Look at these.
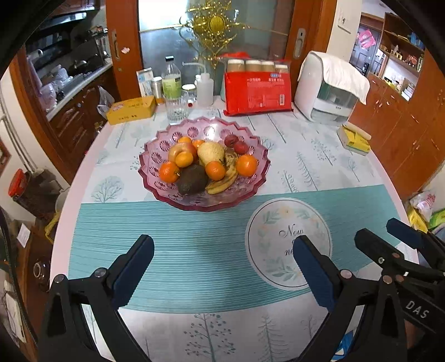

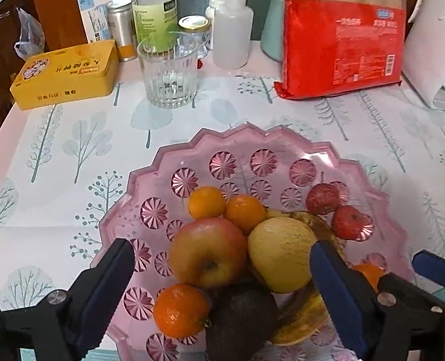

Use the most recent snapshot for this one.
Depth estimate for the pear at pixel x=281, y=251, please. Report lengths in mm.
roughly 200 mm

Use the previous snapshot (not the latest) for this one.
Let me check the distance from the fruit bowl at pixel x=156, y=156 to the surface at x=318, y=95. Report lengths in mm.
roughly 593 mm

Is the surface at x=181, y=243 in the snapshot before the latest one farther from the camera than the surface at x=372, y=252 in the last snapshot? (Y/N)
Y

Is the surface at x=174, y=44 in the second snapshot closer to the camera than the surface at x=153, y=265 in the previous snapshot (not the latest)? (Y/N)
N

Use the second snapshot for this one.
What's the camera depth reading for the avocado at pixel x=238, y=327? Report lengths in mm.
roughly 182 mm

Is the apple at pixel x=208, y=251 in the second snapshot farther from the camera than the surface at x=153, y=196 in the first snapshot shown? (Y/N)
N

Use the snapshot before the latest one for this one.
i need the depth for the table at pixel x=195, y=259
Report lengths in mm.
roughly 292 mm

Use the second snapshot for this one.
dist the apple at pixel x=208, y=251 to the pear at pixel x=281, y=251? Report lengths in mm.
roughly 56 mm

